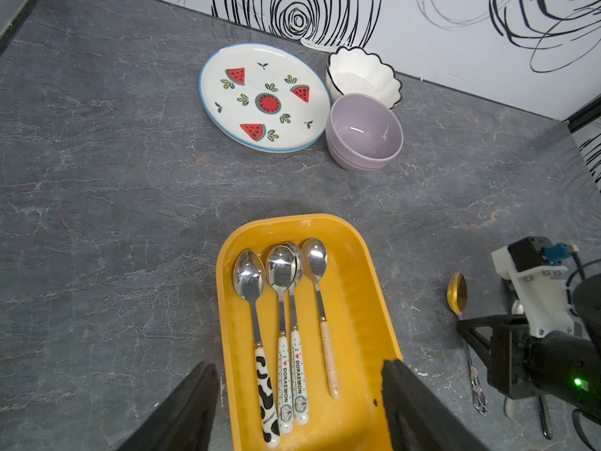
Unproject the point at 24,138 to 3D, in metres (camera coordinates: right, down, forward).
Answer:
(-0.328, -0.096, 0.298)

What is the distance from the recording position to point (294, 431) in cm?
25.4

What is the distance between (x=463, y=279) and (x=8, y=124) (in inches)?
24.71

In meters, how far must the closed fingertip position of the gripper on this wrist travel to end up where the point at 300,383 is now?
0.197

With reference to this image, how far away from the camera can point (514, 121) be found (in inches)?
23.41

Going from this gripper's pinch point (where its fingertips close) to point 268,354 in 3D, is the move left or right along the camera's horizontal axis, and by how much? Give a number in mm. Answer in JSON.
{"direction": "left", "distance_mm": 35}

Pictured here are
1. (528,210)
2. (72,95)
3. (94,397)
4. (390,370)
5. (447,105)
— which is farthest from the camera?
(447,105)

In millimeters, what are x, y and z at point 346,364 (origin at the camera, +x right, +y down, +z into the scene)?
(53, 151, 292)

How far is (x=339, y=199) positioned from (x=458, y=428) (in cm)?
33.2

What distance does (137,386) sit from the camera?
0.240 meters

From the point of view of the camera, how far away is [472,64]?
0.565 meters

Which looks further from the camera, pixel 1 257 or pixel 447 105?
pixel 447 105

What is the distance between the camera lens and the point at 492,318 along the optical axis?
0.954 feet

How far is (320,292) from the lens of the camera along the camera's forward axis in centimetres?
31.1

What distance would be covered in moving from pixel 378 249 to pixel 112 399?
1.116ft

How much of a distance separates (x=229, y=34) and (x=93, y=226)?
382 millimetres

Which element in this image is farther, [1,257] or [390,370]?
[1,257]

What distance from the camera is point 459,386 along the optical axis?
32.2 cm

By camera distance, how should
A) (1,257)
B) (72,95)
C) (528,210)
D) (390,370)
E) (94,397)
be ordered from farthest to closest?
(528,210) > (72,95) > (1,257) > (94,397) > (390,370)

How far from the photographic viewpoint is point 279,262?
298 mm

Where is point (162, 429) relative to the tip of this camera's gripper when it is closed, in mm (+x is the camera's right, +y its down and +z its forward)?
(-34, -4, -33)

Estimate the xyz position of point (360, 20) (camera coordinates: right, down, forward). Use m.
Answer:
(0.119, -0.378, 0.501)

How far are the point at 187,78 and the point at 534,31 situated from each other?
674 mm

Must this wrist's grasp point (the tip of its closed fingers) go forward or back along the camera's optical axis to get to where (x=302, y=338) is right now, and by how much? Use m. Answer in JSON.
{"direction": "forward", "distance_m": 0.195}

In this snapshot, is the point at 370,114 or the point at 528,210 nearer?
the point at 370,114

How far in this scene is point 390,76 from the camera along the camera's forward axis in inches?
18.25

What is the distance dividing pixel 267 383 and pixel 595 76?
36.03 inches
